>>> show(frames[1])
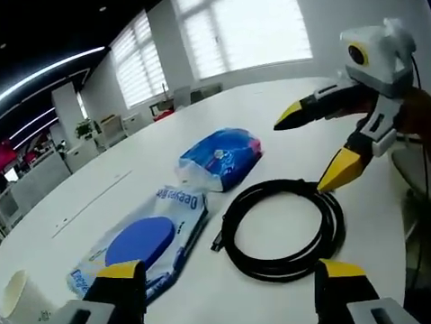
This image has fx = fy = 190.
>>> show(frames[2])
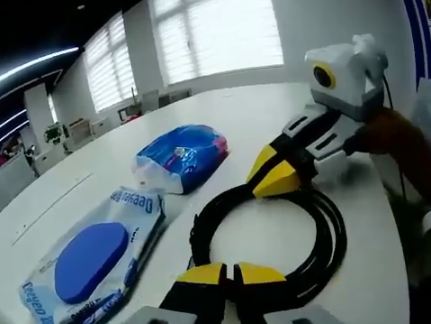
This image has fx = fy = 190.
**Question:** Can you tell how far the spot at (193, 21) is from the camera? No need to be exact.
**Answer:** about 2012 millimeters

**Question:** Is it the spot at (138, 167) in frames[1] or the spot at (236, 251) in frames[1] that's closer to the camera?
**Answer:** the spot at (236, 251) in frames[1]

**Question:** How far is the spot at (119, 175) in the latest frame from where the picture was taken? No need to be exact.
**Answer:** about 351 millimeters

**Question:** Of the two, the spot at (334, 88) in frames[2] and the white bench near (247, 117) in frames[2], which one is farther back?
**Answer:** the white bench near (247, 117) in frames[2]

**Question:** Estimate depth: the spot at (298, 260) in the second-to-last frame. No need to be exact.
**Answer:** about 137 millimeters

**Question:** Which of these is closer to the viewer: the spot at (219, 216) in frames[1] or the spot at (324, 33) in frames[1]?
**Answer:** the spot at (219, 216) in frames[1]

